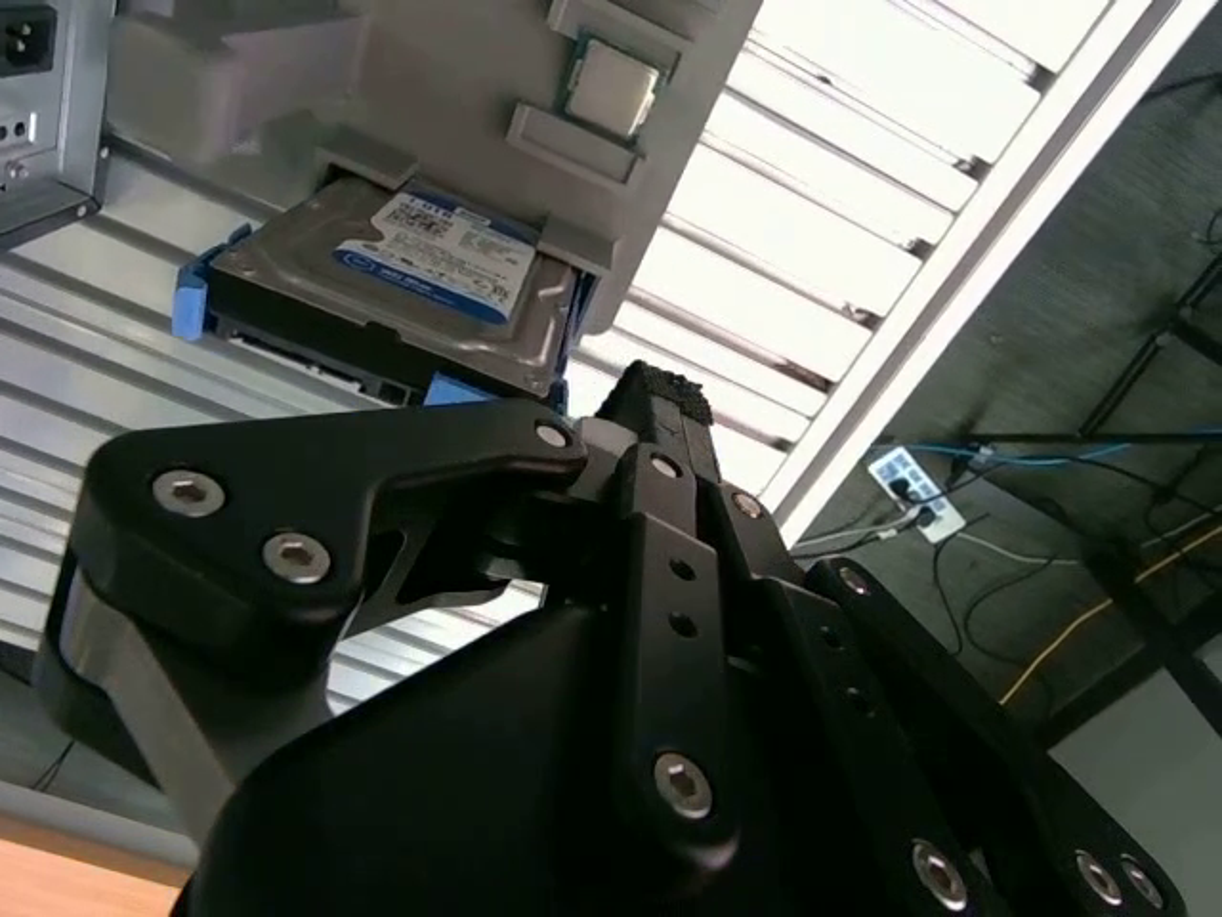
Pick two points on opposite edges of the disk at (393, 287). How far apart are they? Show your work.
Real span ≈ 10.0 cm
Edges: (256, 232), (559, 354)
Span in pixels = sqrt((559 - 256)^2 + (354 - 232)^2) = 327 px
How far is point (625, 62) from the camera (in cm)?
29.7
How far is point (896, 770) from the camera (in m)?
0.075
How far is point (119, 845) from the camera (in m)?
1.577
